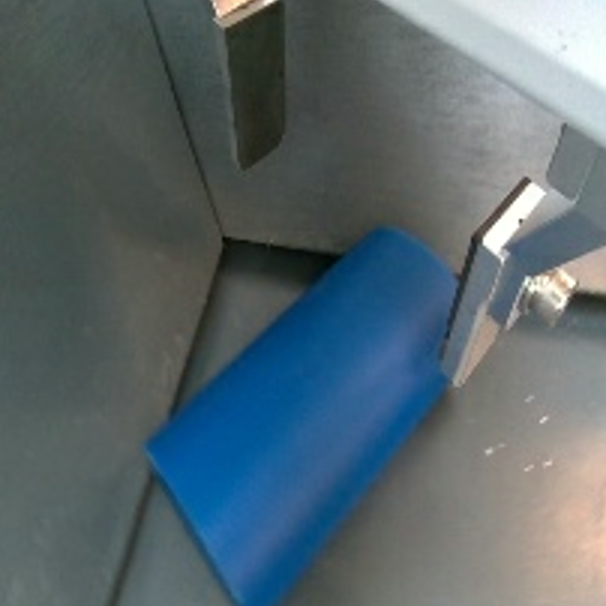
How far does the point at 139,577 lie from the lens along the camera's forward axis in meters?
0.140

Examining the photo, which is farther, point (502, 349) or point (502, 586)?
point (502, 349)

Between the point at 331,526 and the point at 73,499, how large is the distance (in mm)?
72

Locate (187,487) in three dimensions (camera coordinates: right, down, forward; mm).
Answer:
(-29, 35, 119)

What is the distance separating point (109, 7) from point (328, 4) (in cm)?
8.5

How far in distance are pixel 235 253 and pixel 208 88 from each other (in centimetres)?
5.3

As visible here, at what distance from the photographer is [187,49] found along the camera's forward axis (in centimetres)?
20.1

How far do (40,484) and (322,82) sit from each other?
146 millimetres

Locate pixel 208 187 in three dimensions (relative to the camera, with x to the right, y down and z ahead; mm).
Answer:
(-40, -37, 203)

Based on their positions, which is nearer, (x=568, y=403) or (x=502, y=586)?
(x=502, y=586)

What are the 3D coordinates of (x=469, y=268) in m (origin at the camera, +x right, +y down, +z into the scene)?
(0.043, -0.007, 0.121)

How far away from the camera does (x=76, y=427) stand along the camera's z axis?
13.6 centimetres

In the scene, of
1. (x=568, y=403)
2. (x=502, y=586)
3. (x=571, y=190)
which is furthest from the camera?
(x=568, y=403)

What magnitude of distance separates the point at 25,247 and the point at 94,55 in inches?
2.62

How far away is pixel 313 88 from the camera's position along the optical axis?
0.635ft

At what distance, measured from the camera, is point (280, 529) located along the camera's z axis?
0.119 meters

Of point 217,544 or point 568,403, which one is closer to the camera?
point 217,544

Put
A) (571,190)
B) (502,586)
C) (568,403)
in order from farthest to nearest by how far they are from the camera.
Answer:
(568,403) > (502,586) > (571,190)

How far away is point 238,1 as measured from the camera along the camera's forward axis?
146 mm

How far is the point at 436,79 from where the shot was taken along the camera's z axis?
187mm

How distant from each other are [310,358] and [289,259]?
0.074 meters

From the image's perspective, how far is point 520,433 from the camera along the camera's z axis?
163 mm

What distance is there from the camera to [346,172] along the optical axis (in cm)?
19.3
